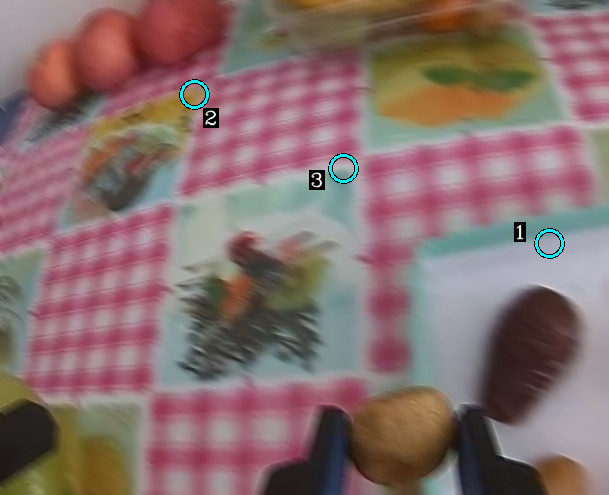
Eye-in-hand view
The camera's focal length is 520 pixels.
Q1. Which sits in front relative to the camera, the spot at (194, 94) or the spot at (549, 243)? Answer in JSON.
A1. {"estimate": "spot at (549, 243)"}

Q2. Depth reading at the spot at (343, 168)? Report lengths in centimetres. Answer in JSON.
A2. {"estimate_cm": 29.2}

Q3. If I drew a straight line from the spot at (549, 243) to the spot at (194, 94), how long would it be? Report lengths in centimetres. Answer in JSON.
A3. {"estimate_cm": 29.6}

